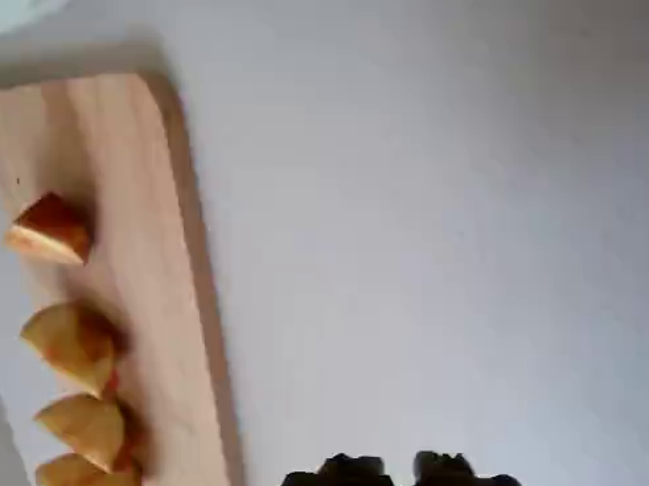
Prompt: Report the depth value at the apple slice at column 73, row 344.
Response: about 22.2 cm

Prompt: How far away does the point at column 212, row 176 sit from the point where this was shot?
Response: about 16.7 cm

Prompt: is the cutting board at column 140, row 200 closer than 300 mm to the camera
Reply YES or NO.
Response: YES

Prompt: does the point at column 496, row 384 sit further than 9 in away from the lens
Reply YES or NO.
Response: NO

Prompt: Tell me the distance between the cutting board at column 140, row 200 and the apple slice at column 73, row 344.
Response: about 9.4 cm

